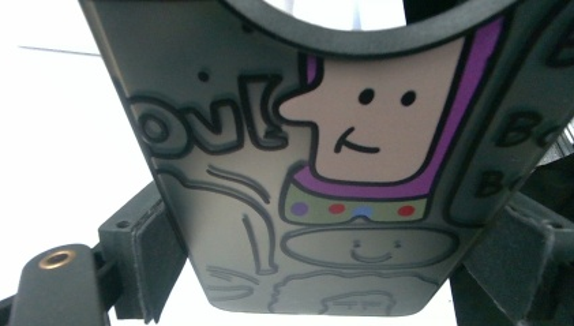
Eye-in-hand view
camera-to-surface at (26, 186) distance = 19.4 centimeters.
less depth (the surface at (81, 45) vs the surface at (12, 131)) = The surface at (12, 131).
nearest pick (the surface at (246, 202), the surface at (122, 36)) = The surface at (122, 36).
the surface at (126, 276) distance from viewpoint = 6.5 centimeters.
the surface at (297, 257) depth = 7.6 centimeters.
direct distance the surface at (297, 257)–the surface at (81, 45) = 30.5 centimeters.
